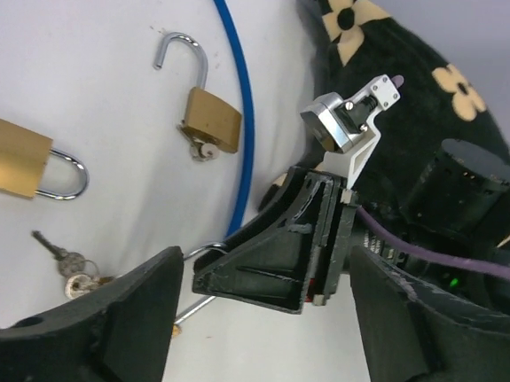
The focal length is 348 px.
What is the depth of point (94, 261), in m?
0.272
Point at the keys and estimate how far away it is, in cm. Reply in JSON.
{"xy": [66, 265], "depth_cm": 25.4}
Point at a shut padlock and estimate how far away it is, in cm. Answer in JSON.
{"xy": [17, 157], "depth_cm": 23.2}
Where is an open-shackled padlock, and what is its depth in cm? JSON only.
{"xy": [214, 119], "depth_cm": 36.9}
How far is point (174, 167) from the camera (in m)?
0.342
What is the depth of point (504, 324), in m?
0.067
